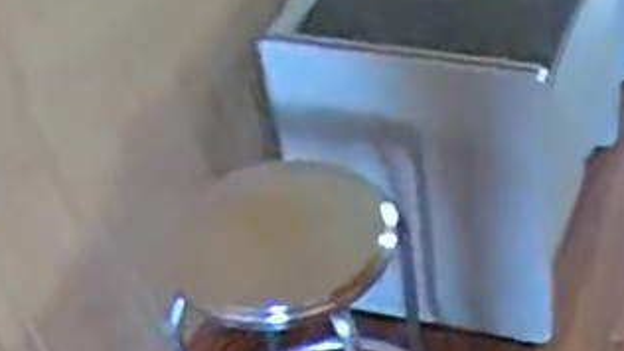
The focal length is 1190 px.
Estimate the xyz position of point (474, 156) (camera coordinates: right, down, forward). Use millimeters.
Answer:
(205, -24, 1487)

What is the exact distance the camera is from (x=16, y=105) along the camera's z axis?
1.674m

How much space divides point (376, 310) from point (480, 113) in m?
0.359

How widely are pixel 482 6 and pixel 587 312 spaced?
0.478m

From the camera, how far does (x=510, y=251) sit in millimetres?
1604

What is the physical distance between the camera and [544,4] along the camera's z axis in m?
1.722

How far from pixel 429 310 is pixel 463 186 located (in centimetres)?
23.0

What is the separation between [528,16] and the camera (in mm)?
1717

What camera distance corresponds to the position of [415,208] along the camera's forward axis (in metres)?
1.577

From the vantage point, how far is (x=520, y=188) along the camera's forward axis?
5.031ft

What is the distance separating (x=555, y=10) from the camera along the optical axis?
1716mm

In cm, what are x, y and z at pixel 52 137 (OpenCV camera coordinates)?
(-35.9, -5.3, 171.9)

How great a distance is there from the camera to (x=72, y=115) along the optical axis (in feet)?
5.682

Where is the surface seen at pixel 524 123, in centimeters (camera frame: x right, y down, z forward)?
(26.5, -6.6, 146.5)

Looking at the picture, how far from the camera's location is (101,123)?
1.746 meters
